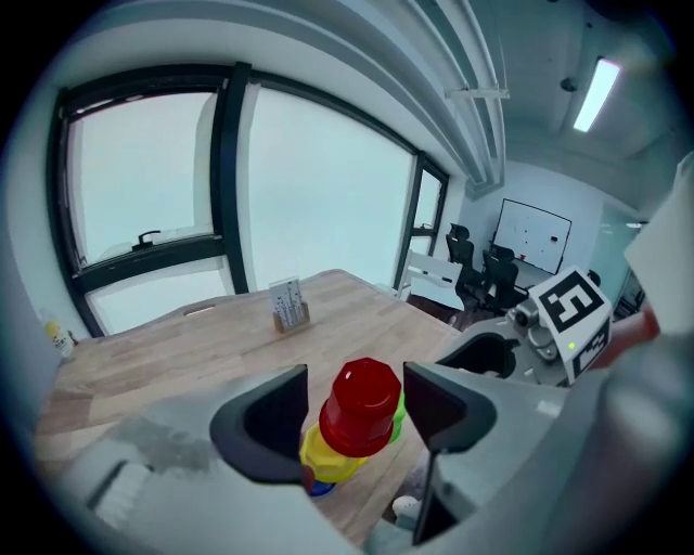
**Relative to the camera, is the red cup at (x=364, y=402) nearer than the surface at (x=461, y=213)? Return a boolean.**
True

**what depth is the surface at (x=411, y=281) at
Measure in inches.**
38 in

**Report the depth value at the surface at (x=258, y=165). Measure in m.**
0.67 m

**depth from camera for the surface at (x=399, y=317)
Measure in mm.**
554 mm

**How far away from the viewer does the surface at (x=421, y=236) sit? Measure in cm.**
209 cm

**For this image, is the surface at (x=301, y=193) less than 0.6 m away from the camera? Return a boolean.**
False

